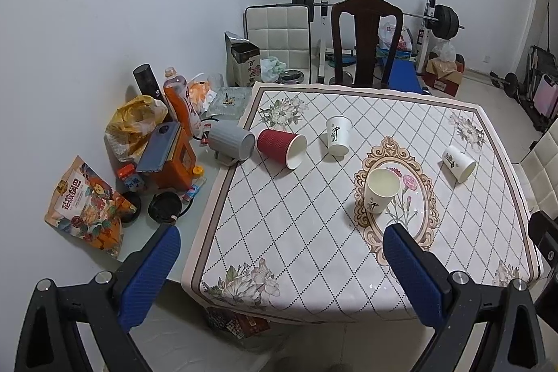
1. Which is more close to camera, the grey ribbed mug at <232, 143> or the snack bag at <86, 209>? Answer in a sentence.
Between the snack bag at <86, 209> and the grey ribbed mug at <232, 143>, the nearer to the camera turns out to be the snack bag.
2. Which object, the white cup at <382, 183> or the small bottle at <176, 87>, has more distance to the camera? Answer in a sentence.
As for the white cup at <382, 183> and the small bottle at <176, 87>, the farther away is the small bottle.
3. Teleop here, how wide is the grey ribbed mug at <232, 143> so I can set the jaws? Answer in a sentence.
The grey ribbed mug at <232, 143> measures 5 inches across.
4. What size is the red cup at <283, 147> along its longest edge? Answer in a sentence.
The span of the red cup at <283, 147> along its longest direction is 5 inches.
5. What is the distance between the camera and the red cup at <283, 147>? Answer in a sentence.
The image puts the red cup at <283, 147> at a depth of 22 inches.
